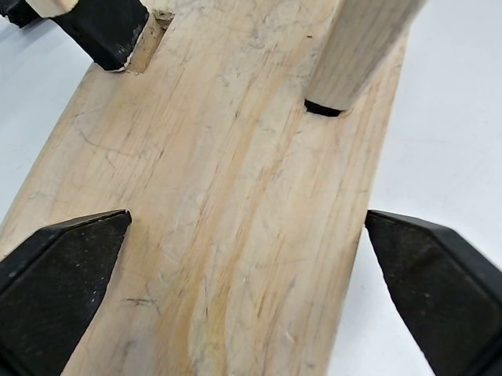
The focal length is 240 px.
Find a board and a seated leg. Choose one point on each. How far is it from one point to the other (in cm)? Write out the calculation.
Board: at (227, 211), depth: about 9.4 cm
Seated leg: at (357, 47), depth: about 8.1 cm
Offset in the image plane: about 7.2 cm
Depth offset = 9.4 - 8.1 = 1.3 cm
Distance = sqrt(offset in the image plane^2 + depth offset^2) = sqrt(7.2^2 + 1.3^2) = 7.3 cm
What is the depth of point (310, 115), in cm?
10.0
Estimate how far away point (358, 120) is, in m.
0.096
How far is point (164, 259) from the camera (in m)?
0.092
